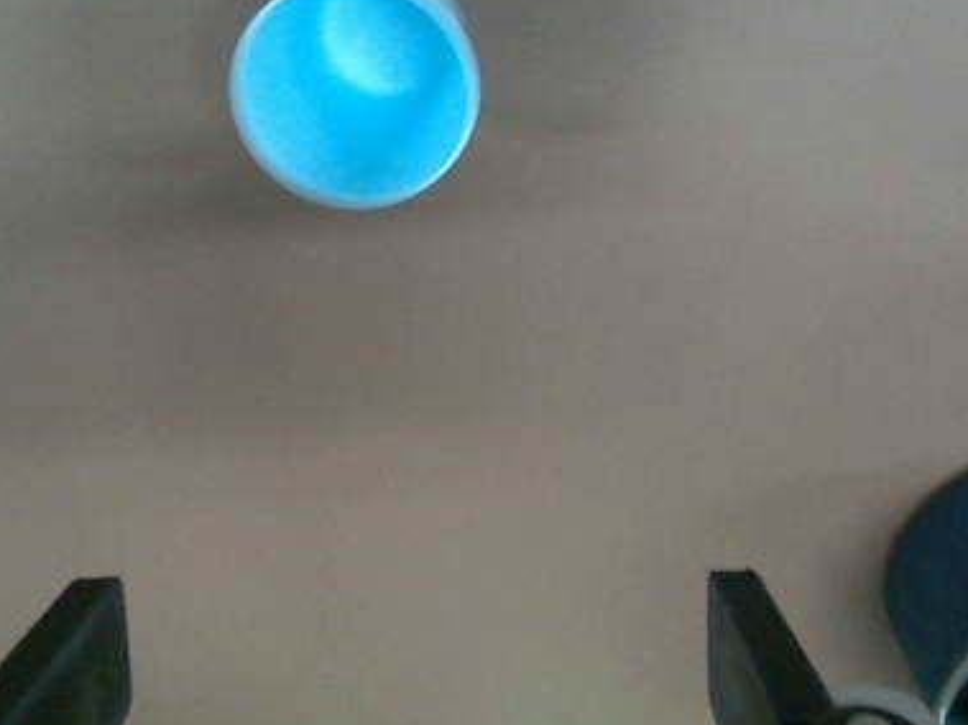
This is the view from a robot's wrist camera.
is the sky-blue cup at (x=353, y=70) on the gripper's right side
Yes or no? No
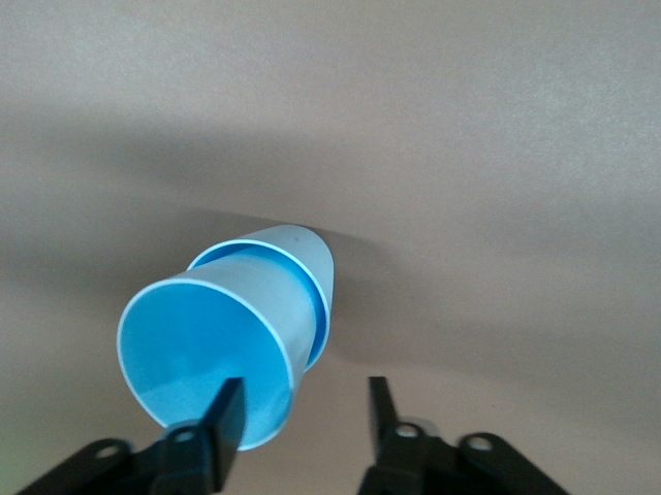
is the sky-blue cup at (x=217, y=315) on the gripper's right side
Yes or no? No
